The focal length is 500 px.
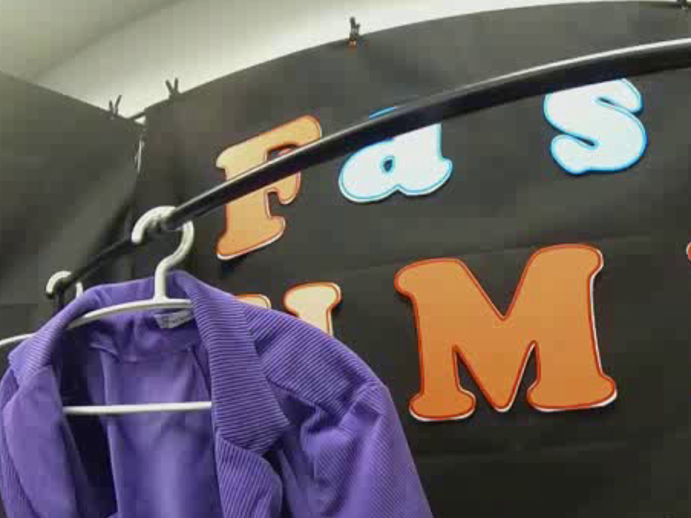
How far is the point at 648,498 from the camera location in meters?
0.631

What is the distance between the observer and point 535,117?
2.979 feet

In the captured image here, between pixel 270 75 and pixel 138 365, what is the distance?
1.008m

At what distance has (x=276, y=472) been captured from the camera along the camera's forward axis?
0.408 meters

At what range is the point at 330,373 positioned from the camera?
44.3 cm

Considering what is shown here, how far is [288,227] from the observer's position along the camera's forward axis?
1.065 meters

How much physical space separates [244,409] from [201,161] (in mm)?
984

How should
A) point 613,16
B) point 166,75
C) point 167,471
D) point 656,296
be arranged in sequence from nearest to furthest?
point 167,471 → point 656,296 → point 613,16 → point 166,75

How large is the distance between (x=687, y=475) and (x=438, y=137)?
0.890 meters

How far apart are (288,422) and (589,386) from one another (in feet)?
1.845

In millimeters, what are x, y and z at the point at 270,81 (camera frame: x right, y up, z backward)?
(-231, 522, -1224)

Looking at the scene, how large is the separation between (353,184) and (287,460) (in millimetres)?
721

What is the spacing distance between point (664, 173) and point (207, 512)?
931 mm

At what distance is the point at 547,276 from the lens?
808 mm

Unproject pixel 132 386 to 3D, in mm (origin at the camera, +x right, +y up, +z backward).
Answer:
(-229, -132, -461)

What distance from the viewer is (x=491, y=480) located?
768mm

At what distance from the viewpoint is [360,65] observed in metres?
1.124

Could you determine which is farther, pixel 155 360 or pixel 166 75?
pixel 166 75

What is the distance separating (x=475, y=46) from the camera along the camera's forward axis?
3.344 ft

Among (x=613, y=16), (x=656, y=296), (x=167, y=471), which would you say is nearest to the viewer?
(x=167, y=471)

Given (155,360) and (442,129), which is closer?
(155,360)

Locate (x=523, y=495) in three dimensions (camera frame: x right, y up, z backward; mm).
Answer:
(292, -478, -736)

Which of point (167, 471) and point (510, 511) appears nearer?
point (167, 471)
